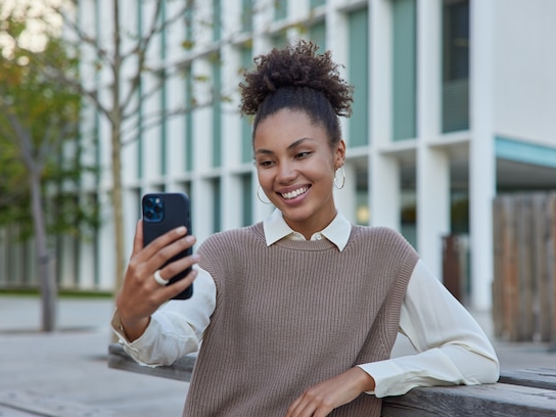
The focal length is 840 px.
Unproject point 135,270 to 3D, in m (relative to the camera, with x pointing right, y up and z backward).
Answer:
(-0.31, -0.13, -1.81)

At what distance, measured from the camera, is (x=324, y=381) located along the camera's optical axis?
2.33 meters

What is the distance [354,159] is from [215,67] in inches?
241

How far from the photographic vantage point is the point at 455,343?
2410 mm

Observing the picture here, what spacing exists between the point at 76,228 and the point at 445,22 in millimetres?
18244

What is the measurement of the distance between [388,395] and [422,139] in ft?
61.5

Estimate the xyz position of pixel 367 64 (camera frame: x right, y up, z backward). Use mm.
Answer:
(2371, 3808, -22272)

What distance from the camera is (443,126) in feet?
68.4

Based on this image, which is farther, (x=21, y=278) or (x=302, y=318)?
(x=21, y=278)

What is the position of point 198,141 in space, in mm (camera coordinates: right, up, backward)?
(-2686, 2270, -28562)

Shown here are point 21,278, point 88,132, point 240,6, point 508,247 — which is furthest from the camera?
point 21,278

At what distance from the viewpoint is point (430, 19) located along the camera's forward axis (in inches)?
808

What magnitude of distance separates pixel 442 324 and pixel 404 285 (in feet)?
0.51

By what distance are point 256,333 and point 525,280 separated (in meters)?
8.76

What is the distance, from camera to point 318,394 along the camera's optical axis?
229cm

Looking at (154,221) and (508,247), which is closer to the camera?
(154,221)

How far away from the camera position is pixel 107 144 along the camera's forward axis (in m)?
34.5

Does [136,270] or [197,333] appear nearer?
[136,270]

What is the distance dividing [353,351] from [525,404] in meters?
0.55

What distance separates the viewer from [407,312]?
2.53 meters

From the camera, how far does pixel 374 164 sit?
72.2ft

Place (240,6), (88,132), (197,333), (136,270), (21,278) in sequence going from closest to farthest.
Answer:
(136,270)
(197,333)
(240,6)
(88,132)
(21,278)

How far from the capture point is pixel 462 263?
1827 cm
